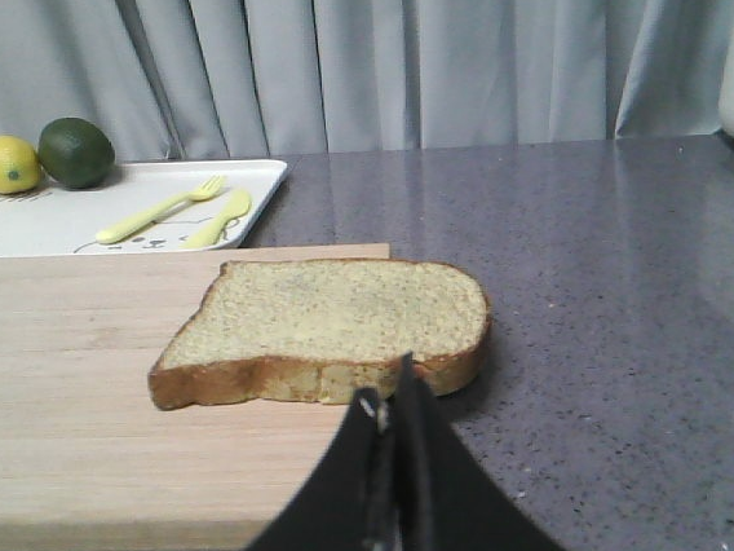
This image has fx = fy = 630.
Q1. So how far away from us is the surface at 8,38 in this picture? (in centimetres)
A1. ~72.4cm

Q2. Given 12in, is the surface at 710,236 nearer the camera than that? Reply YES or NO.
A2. NO

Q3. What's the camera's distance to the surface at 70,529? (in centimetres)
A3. ~21.6cm

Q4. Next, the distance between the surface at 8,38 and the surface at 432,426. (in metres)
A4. ~0.806m

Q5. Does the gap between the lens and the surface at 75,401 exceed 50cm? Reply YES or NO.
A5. NO

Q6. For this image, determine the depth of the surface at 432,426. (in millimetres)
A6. ~96mm

